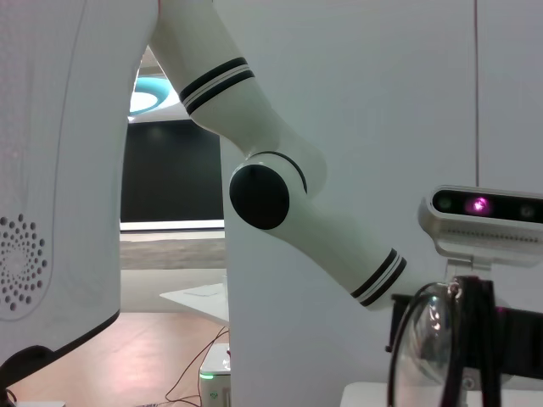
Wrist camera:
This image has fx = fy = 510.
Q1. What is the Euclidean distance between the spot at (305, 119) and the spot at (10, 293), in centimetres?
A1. 49.4 cm.

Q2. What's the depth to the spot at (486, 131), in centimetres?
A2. 63.0 cm.

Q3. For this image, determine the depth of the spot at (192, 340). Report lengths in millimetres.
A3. 2119 mm.

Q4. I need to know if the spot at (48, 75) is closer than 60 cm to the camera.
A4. Yep.

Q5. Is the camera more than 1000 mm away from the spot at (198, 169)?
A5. Yep.

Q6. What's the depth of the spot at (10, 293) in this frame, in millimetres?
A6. 217 mm.

